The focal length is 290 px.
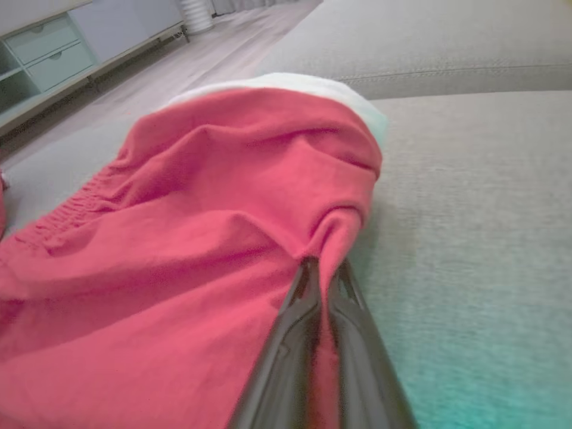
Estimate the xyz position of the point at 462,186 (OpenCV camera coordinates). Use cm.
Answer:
(8.8, -1.4, 13.9)

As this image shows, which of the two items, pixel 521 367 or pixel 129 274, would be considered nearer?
pixel 521 367

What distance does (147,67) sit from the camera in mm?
2456

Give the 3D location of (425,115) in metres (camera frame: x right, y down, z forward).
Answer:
(0.102, -0.073, 0.211)

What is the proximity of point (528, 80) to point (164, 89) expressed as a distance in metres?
1.96

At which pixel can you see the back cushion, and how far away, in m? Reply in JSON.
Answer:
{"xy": [447, 47], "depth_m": 0.379}

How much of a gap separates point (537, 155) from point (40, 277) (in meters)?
0.23

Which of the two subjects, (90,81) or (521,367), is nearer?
(521,367)

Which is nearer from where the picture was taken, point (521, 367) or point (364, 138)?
point (521, 367)

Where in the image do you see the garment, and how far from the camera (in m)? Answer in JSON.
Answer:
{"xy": [177, 249], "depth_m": 0.114}

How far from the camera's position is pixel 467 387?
0.08 m

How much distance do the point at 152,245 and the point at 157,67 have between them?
271.2cm

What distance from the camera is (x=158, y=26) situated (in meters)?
2.54

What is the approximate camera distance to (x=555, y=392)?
0.07m

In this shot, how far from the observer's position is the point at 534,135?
15.8 centimetres

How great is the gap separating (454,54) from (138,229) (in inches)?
16.78

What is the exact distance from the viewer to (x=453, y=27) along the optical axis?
1.320 feet

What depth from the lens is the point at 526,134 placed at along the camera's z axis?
16.0 cm

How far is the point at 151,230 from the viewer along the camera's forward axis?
123 millimetres

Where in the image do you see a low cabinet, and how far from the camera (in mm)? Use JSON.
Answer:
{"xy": [28, 54], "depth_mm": 1795}
